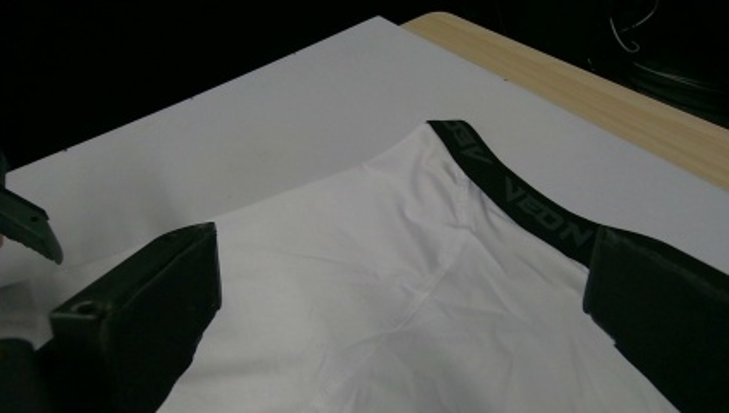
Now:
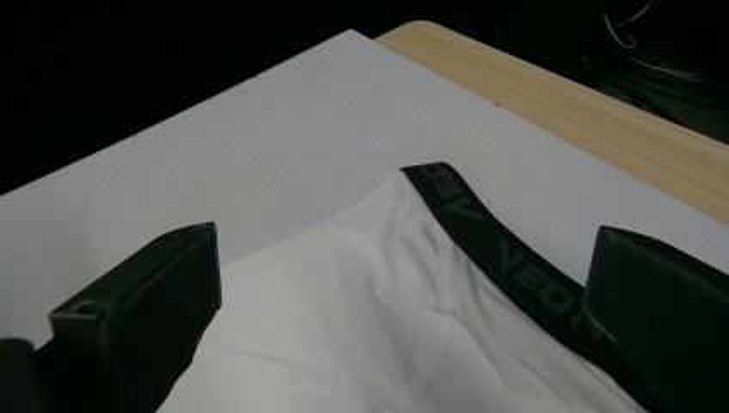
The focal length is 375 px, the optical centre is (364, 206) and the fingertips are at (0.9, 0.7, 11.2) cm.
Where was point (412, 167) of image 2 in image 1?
[435, 121]
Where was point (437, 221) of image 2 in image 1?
[455, 161]
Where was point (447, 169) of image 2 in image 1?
[464, 125]
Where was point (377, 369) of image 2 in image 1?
[407, 264]
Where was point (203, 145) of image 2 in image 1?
[251, 107]
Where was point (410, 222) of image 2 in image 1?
[433, 162]
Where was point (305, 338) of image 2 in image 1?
[348, 245]
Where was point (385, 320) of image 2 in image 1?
[413, 233]
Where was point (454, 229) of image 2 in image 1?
[469, 168]
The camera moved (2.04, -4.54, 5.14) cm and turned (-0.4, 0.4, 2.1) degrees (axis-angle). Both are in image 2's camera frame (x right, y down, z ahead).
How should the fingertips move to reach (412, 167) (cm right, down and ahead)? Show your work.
Same point in image 1: (435, 121)
Lens distortion: small
Corrected for the turn = (435, 121) rotated by (0.4, -0.4, -2.1) degrees = (429, 116)
Parallax in y = 116 − 167 = -51 px
Pixels from centre = 116 − 206 = -90 px
Depth = (focal length × move down − pixels from centre × move ahead) ÷ parallax = (375 × (-4.54) − (-90) × 5.14) ÷ (-51) = (-1702.5 − (-462.6)) ÷ (-51) = -1239.9 ÷ (-51) = 24.3 cm
Right of the camera = (x − centre x) × depth ÷ focal length = (412 − 364) × 24.3 ÷ 375 = 3.1 cm
Down from the camera = (y − centre y) × depth ÷ focal length = (167 − 206) × 24.3 ÷ 375 = -2.5 cm
From the fingertips = (right, down, depth) − fingertips = (3.1, -2.5, 24.3) − (0.9, 0.7, 11.2) = (2.2, -3.2, 13.1) cm
If I closed now, would that point be between the fingertips? no
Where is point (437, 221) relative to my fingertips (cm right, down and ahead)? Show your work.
Same point in image 1: (455, 161)
Lens distortion: small
Corrected for the turn = (455, 161) rotated by (0.4, -0.4, -2.1) degrees = (451, 155)
Parallax in y = 155 − 221 = -66 px
Pixels from centre = 155 − 206 = -51 px
Depth = (focal length × move down − pixels from centre × move ahead) ÷ parallax = (375 × (-4.54) − (-51) × 5.14) ÷ (-66) = (-1702.5 − (-262.14)) ÷ (-66) = -1440.36 ÷ (-66) = 21.8 cm
Right of the camera = (x − centre x) × depth ÷ focal length = (437 − 364) × 21.8 ÷ 375 = 4.2 cm
Down from the camera = (y − centre y) × depth ÷ focal length = (221 − 206) × 21.8 ÷ 375 = 0.9 cm
From the fingertips = (right, down, depth) − fingertips = (4.2, 0.9, 21.8) − (0.9, 0.7, 11.2) = (3.3, 0.2, 10.6) cm
If I closed now, would that point be between the fingertips? no
